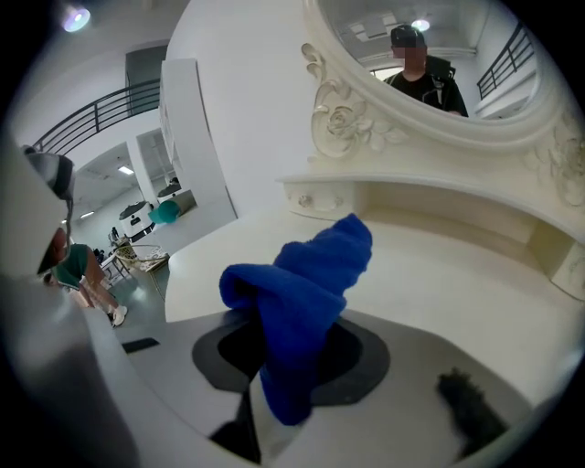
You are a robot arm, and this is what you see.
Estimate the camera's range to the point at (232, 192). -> The point at (232, 192) sits about 92.6cm away.
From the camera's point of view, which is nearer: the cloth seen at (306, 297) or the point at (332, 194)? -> That would be the cloth seen at (306, 297).
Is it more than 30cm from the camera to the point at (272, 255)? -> No
